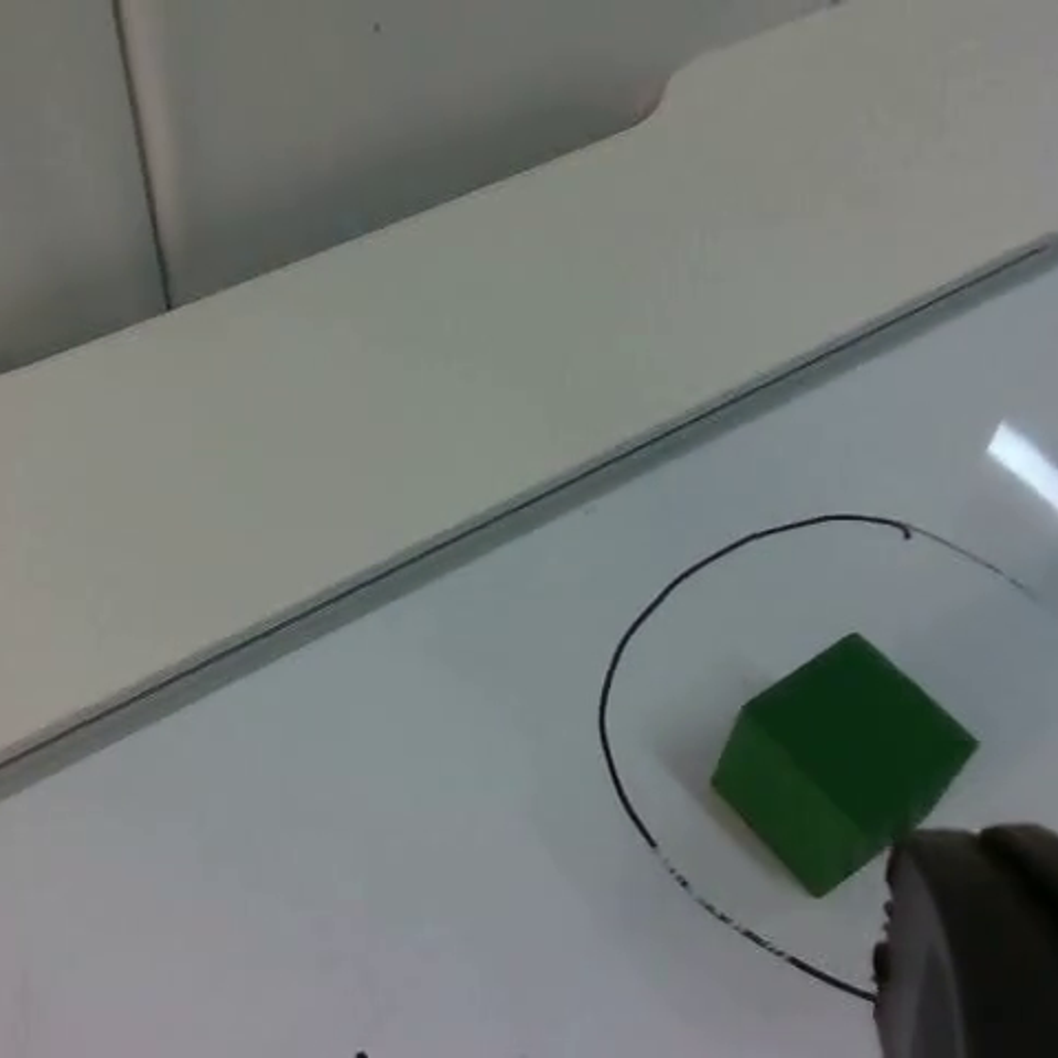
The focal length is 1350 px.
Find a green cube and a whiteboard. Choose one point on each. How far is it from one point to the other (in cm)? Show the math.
Green cube: pixel (843, 754), depth ≈ 39.6 cm
Whiteboard: pixel (358, 843), depth ≈ 43.1 cm
Difference in the image plane ≈ 14.8 cm
Depth difference = 43.1 - 39.6 = 3.5 cm
Total distance = sqrt(difference in the image plane^2 + depth difference^2) = sqrt(14.8^2 + 3.5^2) = 15.2 cm
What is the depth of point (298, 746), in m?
0.452
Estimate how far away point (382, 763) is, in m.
0.448
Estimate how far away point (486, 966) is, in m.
0.408
